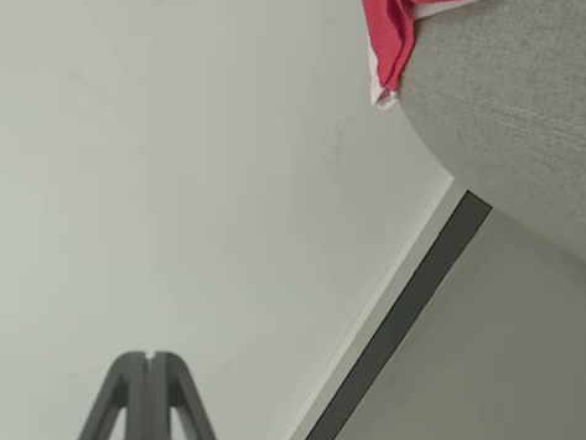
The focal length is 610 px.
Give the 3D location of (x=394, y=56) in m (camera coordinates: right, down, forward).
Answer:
(0.057, -0.095, 0.403)

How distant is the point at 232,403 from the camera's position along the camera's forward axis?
771 millimetres

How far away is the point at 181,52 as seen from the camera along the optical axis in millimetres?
608

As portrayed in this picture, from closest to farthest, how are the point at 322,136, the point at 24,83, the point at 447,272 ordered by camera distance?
the point at 24,83
the point at 322,136
the point at 447,272

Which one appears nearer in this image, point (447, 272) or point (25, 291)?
point (25, 291)

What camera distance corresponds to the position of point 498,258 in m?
0.74

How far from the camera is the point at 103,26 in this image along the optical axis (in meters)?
0.58

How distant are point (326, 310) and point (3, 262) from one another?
0.39 m

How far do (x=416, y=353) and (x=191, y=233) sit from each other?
1.061 ft

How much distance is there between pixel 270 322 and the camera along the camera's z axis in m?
0.75

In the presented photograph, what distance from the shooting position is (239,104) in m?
0.64

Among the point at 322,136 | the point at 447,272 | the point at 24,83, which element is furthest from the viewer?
the point at 447,272

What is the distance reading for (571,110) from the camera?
0.27 metres

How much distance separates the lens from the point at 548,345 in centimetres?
63.7

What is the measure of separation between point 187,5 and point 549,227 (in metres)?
0.40

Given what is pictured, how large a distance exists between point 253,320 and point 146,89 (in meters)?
0.30

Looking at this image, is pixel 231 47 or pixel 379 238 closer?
pixel 231 47

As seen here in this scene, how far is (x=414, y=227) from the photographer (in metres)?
0.76

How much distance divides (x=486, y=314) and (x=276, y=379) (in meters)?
0.26

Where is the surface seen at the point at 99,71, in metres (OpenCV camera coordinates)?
(-0.185, -0.144, 0.587)

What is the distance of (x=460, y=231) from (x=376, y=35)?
39.9 centimetres

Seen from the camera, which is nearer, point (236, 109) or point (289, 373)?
point (236, 109)

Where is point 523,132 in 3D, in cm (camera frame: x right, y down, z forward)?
(9.8, -3.7, 30.1)
